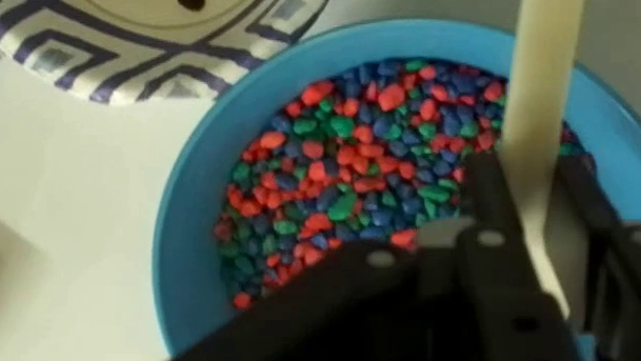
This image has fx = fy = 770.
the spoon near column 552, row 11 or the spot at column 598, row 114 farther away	spot at column 598, row 114
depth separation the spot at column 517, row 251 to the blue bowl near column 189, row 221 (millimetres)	143
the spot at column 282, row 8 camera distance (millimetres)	263
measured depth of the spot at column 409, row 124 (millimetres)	263
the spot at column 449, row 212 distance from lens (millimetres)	269
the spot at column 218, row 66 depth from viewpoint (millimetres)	271
